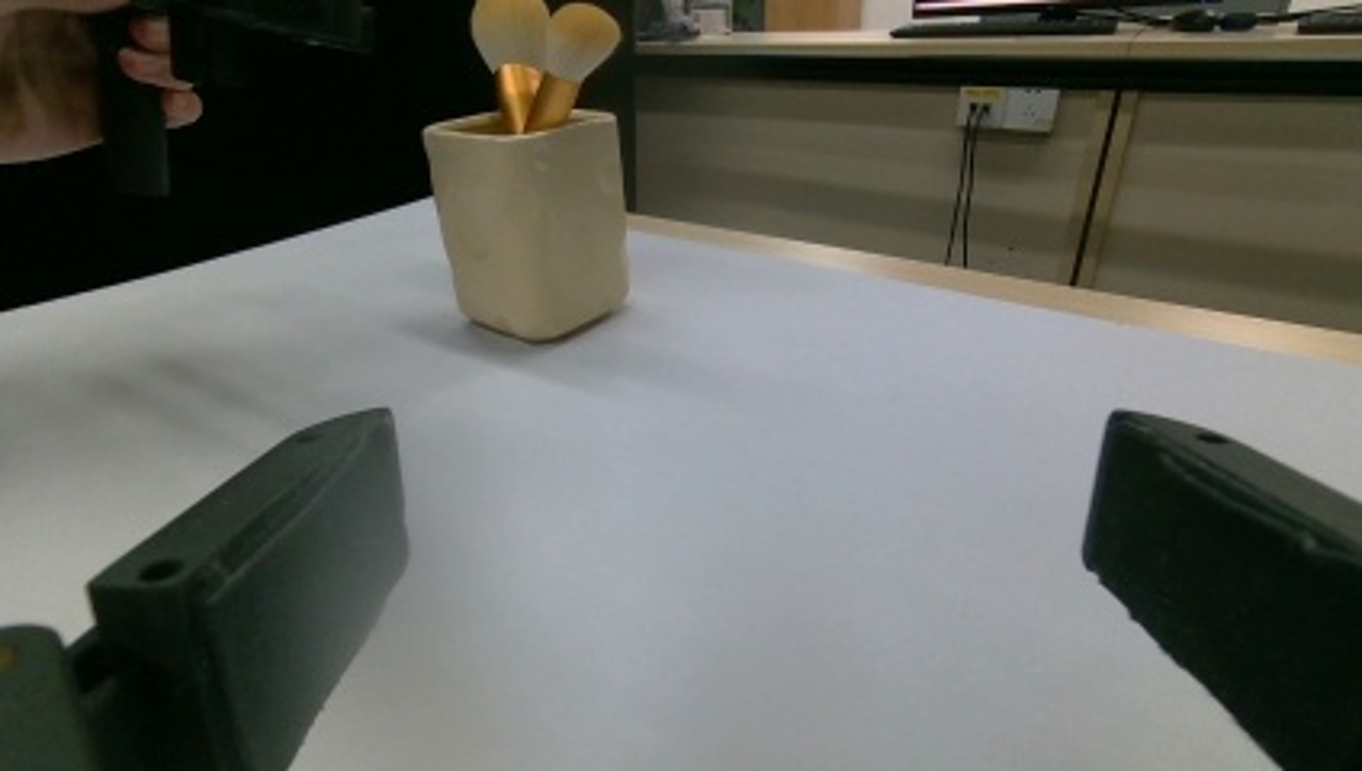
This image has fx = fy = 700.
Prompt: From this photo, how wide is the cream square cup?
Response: 3.8 inches.

